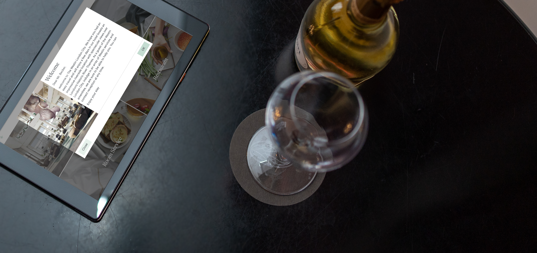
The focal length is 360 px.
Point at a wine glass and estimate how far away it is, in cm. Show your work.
Location: (307, 131)
Opposite edges: (259, 183), (351, 83)
Size in pixels = sqrt((351 - 259)^2 + (183 - 83)^2) = 136 px
Actual size ≈ 10.9 cm
Distance = focal length * actual size / size in pixels = 360 * 10.9 / 136 = 28.9 cm
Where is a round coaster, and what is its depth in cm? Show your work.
Location: (245, 171)
Opposite edges: (234, 131), (291, 203)
Size in pixels = sqrt((291 - 234)^2 + (203 - 131)^2) = 92 px
Actual size ≈ 9.7 cm
Distance = focal length * actual size / size in pixels = 360 * 9.7 / 92 = 38.0 cm
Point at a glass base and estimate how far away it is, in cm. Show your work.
Location: (274, 166)
Opposite edges: (250, 142), (299, 191)
Size in pixels = sqrt((299 - 250)^2 + (191 - 142)^2) = 69 px
Actual size ≈ 7.3 cm
Distance = focal length * actual size / size in pixels = 360 * 7.3 / 69 = 38.1 cm
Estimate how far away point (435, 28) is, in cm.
41.2
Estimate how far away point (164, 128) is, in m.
0.38
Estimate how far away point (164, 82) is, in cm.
37.3
